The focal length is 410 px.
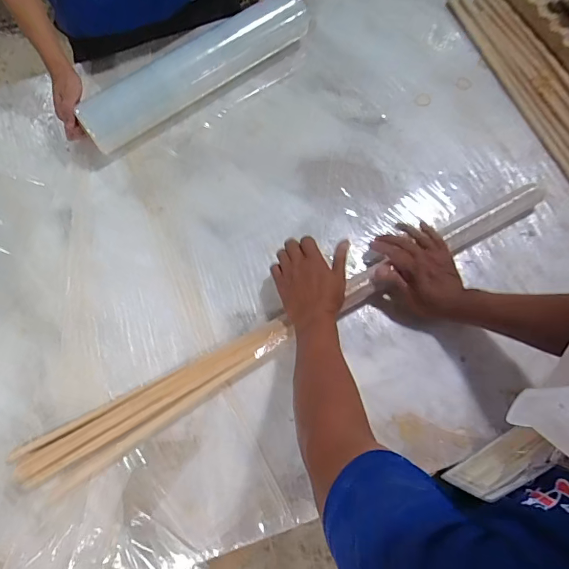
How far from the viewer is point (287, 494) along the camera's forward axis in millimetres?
618

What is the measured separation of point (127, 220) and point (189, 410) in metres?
0.365

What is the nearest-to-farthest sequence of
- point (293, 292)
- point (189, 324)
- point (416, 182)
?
point (293, 292) < point (189, 324) < point (416, 182)

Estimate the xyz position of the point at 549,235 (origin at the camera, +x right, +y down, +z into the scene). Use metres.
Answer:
(0.467, -0.087, 0.741)

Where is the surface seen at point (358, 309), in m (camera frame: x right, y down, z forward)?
(0.122, 0.041, 0.691)

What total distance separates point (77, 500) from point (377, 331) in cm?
52.7

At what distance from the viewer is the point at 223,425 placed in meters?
0.652

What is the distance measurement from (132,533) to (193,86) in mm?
787

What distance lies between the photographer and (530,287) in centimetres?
71.1

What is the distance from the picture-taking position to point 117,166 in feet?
2.592

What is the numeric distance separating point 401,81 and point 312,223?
1.257 ft

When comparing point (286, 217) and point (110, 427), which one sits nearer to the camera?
point (110, 427)

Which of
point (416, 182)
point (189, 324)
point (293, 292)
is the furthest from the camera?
point (416, 182)

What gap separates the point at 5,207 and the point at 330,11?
2.564 ft

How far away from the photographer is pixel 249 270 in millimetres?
728

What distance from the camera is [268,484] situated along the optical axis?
622 mm

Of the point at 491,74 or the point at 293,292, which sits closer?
the point at 293,292

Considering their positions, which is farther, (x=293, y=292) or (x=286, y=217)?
(x=286, y=217)

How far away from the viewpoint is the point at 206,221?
29.51 inches

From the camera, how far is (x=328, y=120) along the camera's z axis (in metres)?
0.844

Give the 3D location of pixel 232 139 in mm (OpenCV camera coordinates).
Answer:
(-104, -290, 807)

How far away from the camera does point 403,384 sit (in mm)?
658

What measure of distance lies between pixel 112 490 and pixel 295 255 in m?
0.450
